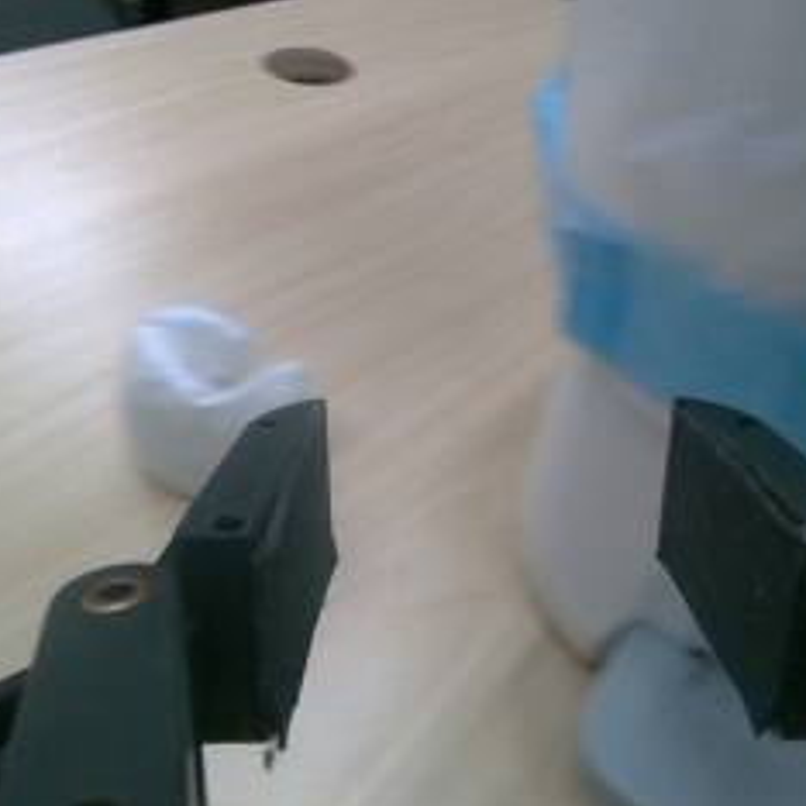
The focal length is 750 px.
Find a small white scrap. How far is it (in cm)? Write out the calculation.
Position in the image: (198, 394)
Opposite edges: (129, 438), (251, 337)
Size in pixels = sqrt((251 - 129)**2 + (438 - 337)**2) = 158 px
True size ~ 4.2 cm
Depth = focal length * true size / size in pixels = 750 * 4.2 / 158 = 19.9 cm
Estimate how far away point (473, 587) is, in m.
0.206
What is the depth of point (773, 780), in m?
0.173
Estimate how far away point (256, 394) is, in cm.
19.5
